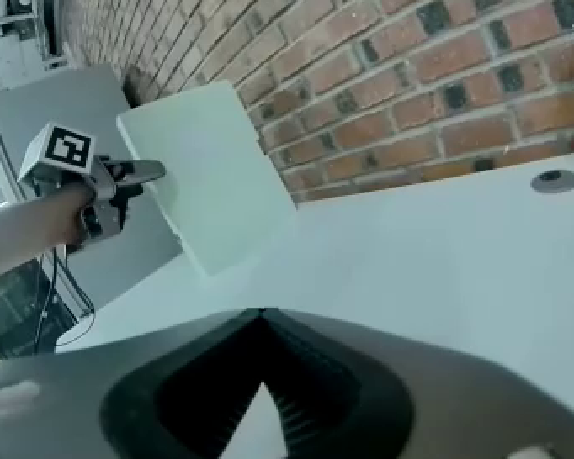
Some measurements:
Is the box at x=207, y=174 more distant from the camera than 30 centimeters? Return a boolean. true
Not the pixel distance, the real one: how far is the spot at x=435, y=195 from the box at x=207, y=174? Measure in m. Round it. Looks like 0.38 meters.
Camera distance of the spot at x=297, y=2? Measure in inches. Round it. Around 14 inches.
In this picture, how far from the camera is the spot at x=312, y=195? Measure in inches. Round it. About 24 inches.
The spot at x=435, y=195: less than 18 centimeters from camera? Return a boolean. false
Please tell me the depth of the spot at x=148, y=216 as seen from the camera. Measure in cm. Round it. About 89 centimeters from the camera.
